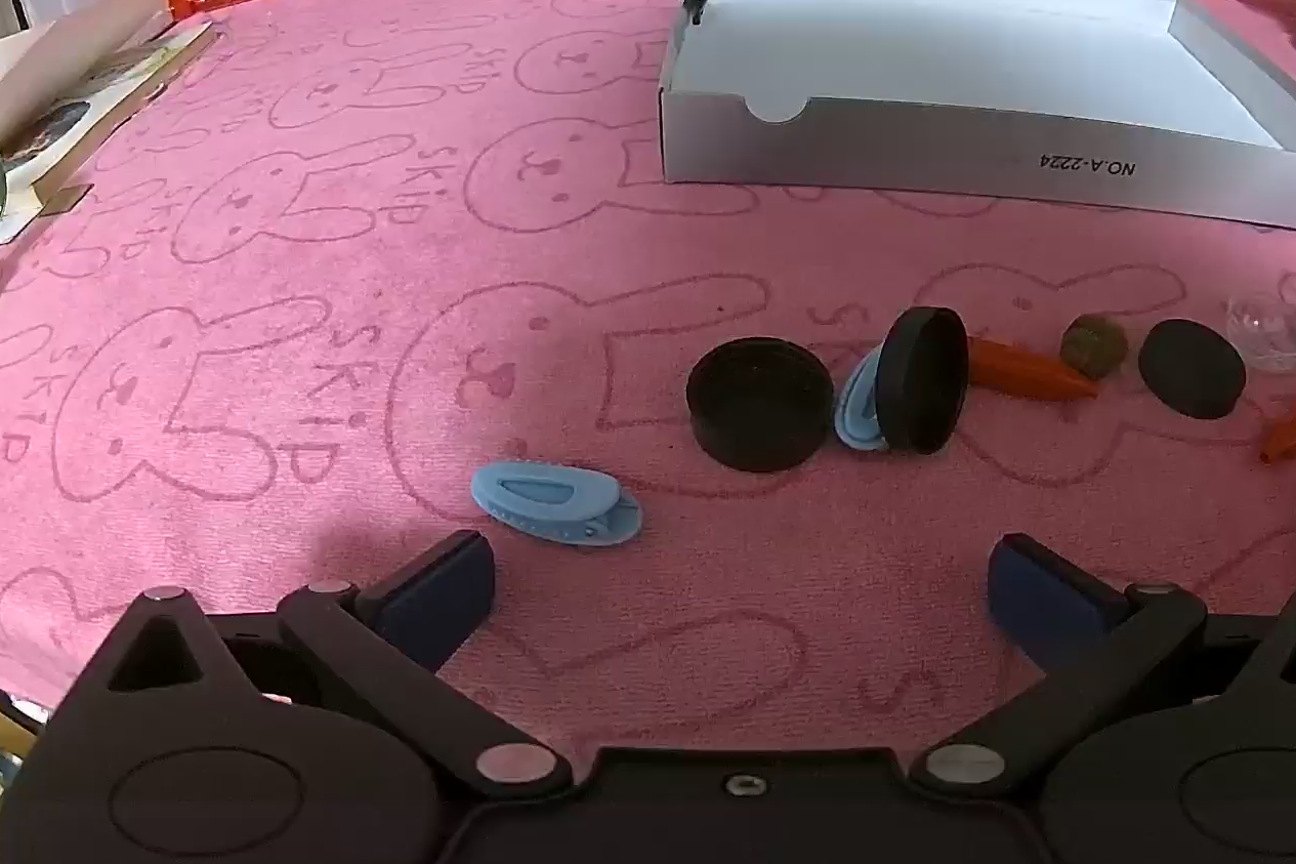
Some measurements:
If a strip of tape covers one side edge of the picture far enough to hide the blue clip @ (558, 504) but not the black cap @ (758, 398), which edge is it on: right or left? left
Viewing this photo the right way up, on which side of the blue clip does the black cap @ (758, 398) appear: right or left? right
